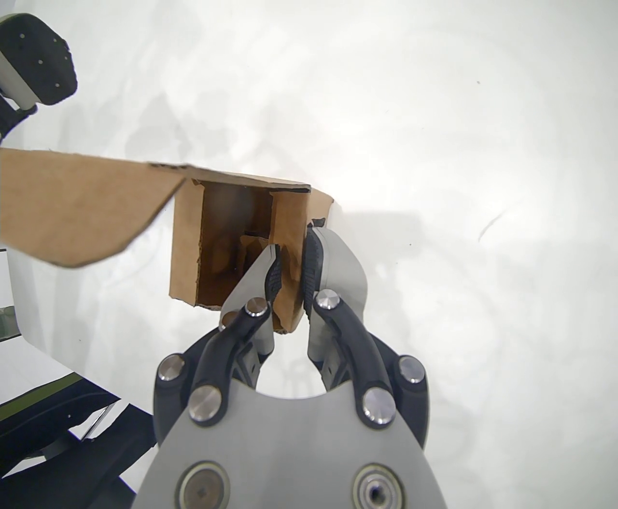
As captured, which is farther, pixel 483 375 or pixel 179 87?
pixel 179 87

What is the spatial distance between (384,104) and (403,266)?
0.124 meters

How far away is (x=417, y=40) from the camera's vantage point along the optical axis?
0.153 metres

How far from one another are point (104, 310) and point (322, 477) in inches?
14.22

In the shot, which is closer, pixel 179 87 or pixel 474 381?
pixel 474 381

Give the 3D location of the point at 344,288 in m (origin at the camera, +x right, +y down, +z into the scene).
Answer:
(0.019, 0.018, 0.095)

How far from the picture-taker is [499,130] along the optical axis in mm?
146

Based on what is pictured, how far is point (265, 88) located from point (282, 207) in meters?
0.131

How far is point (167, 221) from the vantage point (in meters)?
0.242

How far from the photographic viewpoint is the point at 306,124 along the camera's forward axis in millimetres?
185

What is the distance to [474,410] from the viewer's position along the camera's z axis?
17.6cm

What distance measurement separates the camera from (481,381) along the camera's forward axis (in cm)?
17.1

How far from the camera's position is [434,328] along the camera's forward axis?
177 mm

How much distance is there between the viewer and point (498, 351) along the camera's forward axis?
6.50 inches

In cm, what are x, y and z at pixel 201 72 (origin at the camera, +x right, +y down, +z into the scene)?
(-8.8, -16.0, 20.7)

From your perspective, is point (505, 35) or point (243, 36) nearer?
point (505, 35)

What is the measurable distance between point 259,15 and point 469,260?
0.260 m

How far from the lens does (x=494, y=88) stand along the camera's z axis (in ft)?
0.470

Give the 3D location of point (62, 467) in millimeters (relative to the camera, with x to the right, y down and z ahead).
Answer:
(-551, 526, 466)

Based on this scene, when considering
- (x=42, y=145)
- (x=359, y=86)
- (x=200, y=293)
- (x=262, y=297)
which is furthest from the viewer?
(x=42, y=145)

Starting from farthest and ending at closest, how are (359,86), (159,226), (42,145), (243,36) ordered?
1. (42,145)
2. (159,226)
3. (243,36)
4. (359,86)

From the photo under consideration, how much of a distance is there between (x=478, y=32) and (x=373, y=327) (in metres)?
0.231

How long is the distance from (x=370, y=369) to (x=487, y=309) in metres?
0.159
